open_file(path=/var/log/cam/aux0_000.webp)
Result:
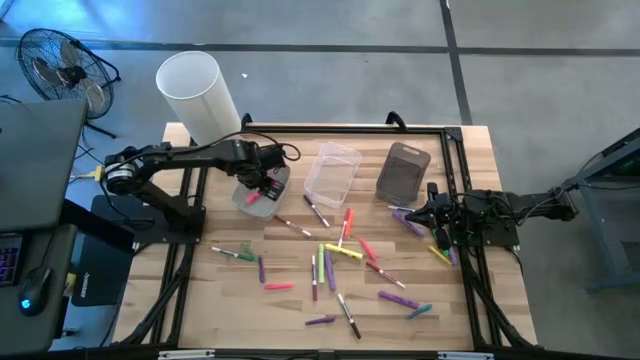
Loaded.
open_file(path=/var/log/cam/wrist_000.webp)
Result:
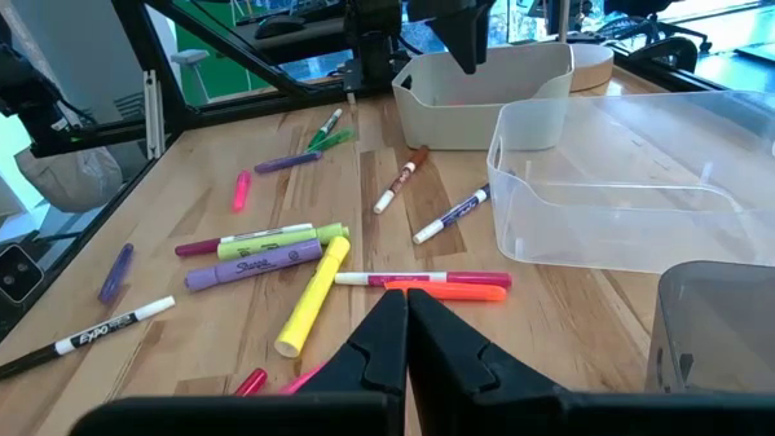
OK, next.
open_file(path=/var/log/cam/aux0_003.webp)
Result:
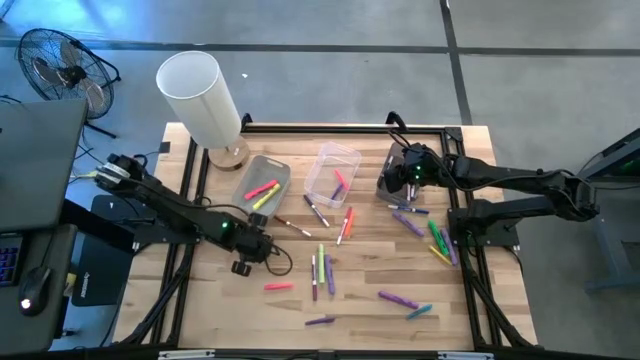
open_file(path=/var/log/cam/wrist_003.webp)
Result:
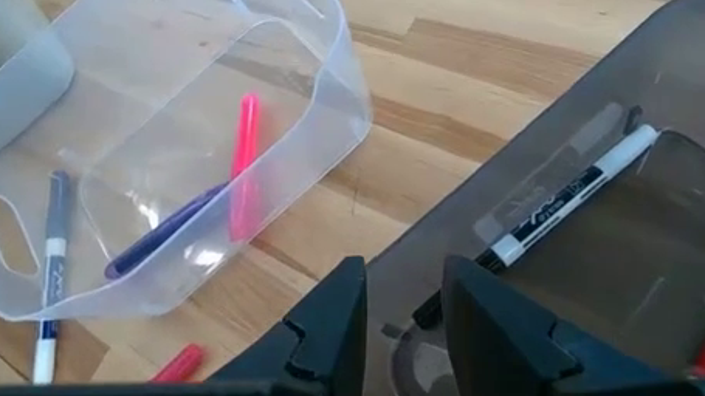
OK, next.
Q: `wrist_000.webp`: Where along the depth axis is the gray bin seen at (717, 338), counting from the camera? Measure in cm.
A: 18.0 centimeters
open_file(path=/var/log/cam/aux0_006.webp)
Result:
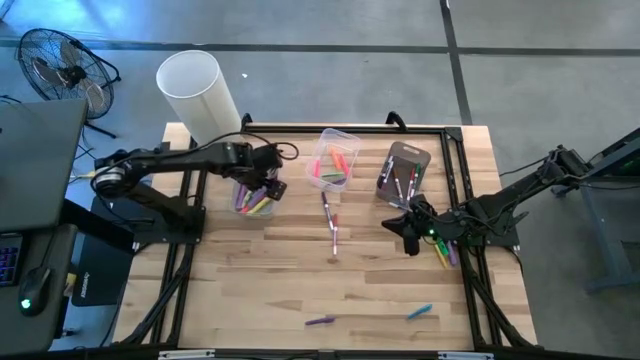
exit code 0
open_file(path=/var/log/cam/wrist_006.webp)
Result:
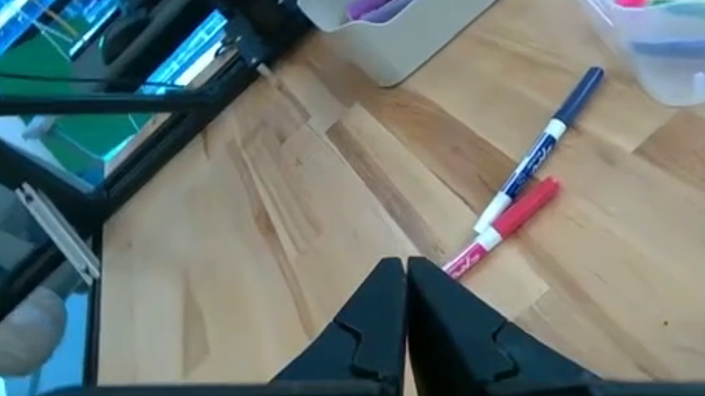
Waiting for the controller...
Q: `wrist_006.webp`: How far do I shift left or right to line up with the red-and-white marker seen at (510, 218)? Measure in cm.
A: right 8.0 centimeters
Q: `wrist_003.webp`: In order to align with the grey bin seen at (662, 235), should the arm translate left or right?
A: right
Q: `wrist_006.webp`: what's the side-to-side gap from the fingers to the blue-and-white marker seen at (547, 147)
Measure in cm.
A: right 10.9 centimeters
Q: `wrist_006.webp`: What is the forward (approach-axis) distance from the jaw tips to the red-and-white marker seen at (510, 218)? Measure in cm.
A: 18.0 centimeters
